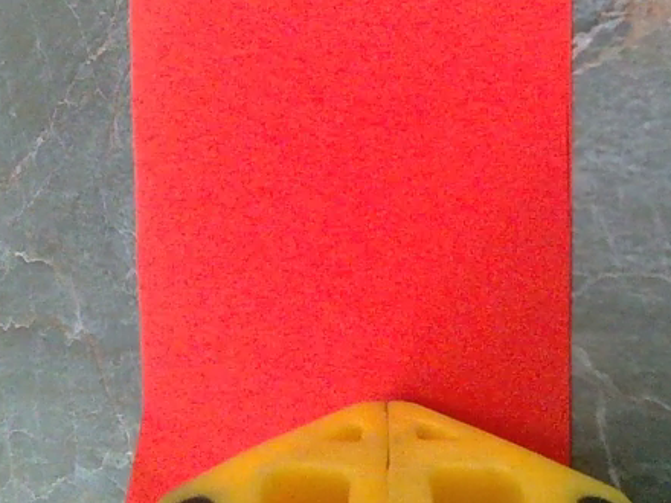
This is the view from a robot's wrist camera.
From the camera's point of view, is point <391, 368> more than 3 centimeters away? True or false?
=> true
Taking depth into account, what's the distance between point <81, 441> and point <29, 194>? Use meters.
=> 0.054
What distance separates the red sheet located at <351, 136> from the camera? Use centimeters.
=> 7.8
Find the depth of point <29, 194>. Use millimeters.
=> 136
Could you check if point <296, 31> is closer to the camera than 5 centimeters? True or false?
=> false
